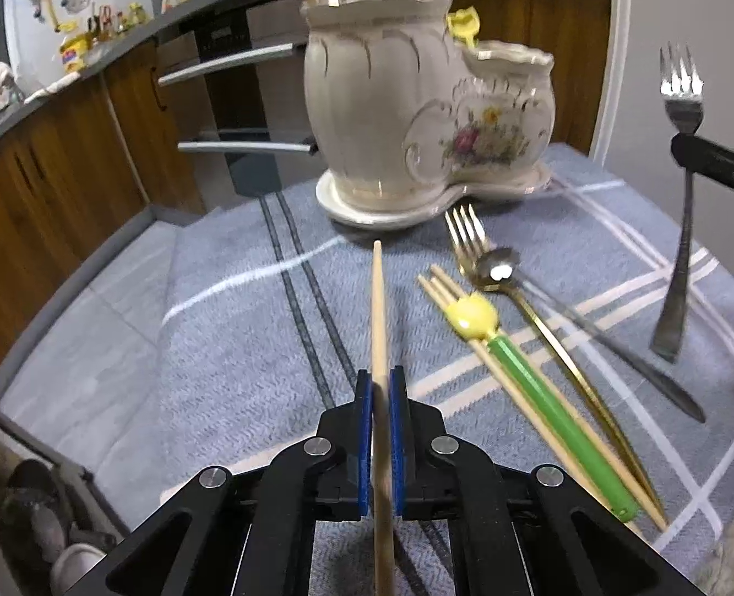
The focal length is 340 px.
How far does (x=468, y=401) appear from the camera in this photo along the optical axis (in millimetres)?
142

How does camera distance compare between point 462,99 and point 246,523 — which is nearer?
point 246,523

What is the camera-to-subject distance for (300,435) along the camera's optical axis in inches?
5.45

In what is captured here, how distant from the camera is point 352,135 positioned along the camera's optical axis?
0.17 m

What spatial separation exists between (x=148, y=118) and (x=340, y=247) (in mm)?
1085

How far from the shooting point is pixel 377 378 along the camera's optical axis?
12.4 cm

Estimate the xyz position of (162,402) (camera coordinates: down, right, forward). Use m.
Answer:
(0.055, -0.110, 0.151)

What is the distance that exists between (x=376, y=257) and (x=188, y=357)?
0.394 ft

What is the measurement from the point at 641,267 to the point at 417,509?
0.768ft

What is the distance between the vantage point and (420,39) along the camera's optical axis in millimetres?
130

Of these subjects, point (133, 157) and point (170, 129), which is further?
point (133, 157)

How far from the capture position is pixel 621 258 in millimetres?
194

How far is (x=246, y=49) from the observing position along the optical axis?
0.54 meters

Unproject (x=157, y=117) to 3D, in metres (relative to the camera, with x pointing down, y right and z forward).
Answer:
(-0.565, -0.668, 0.809)

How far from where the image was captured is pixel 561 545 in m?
0.04

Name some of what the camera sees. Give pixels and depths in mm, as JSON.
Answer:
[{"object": "spoon", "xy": [498, 266], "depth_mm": 188}, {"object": "gold fork", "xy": [468, 233], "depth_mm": 206}, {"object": "ceramic holder", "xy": [427, 115], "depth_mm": 157}, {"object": "single wooden chopstick", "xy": [380, 307], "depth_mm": 158}, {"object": "grey striped cloth", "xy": [228, 329], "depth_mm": 181}]

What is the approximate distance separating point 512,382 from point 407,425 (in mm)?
78

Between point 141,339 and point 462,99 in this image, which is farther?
point 141,339
